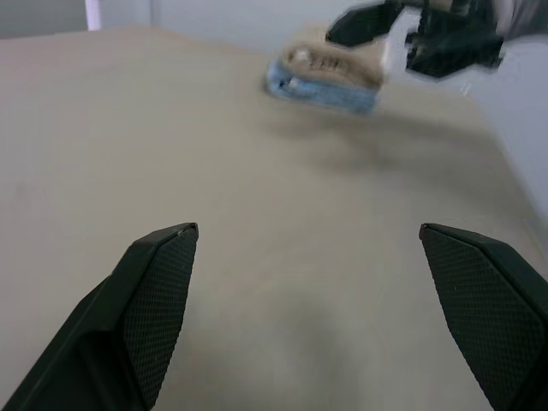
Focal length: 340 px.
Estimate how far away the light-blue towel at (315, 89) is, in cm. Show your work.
Actual span: about 15.2 cm
Edge pixels: (266, 75), (373, 107)
Span in the image = sqrt((373 - 266)^2 + (107 - 75)^2) = 112 px
Distance from the camera = focal length * actual span / span in the image = 340 * 15.2 / 112 = 46.1 cm
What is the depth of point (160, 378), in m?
0.074
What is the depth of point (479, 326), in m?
0.074
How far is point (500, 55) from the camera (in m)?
0.245
